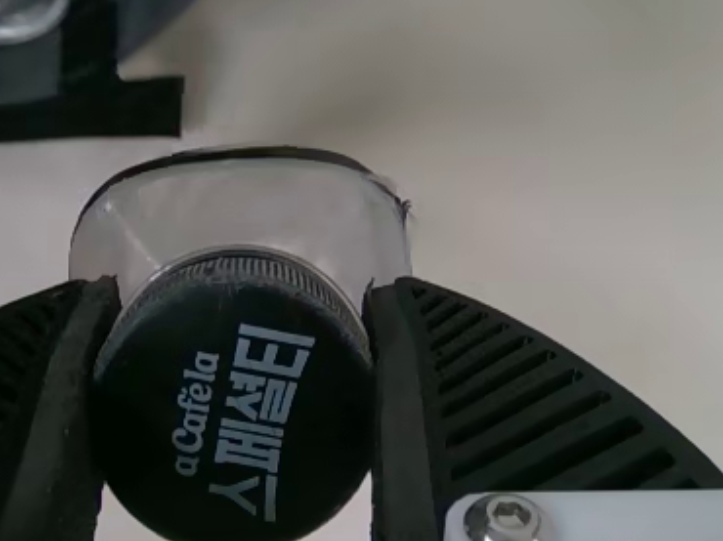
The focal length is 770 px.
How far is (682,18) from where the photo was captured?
0.36 meters

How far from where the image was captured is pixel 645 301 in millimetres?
349

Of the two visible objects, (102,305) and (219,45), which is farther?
(219,45)

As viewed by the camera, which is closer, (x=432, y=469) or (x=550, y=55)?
(x=432, y=469)

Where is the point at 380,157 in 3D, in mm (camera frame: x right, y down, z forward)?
(8, -50, 339)

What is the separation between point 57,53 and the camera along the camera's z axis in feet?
0.84

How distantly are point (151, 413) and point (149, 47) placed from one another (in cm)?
26.7

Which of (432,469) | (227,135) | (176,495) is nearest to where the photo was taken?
(432,469)

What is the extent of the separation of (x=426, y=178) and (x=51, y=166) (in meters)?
0.16

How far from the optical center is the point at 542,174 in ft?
1.14

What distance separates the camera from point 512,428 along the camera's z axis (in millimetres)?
84

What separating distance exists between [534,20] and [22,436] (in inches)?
12.75

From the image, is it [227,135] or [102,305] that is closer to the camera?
[102,305]

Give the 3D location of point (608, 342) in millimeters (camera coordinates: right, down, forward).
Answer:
(107, 31, 346)

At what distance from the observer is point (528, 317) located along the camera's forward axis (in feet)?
1.12

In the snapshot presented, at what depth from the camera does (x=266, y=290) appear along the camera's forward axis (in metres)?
0.10

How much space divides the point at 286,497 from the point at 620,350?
273mm

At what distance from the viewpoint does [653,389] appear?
13.66 inches

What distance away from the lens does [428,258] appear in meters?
0.34

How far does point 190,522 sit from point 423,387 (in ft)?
0.13

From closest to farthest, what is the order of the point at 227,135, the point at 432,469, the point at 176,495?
the point at 432,469 < the point at 176,495 < the point at 227,135

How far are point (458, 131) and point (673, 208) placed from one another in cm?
10.3

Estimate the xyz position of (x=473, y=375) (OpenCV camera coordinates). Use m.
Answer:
(0.013, 0.013, 0.094)
